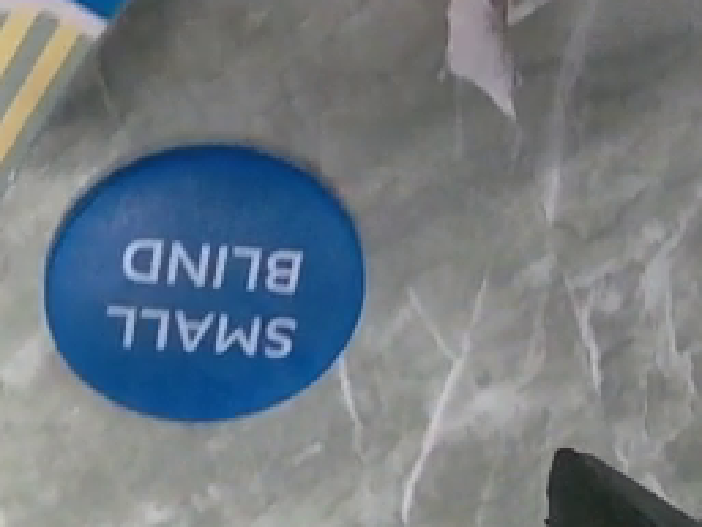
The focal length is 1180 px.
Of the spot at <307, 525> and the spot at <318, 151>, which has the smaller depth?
spot at <318, 151>
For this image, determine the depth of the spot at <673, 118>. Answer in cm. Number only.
18.2
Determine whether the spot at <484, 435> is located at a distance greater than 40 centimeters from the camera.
no
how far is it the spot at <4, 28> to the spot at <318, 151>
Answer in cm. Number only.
5.4
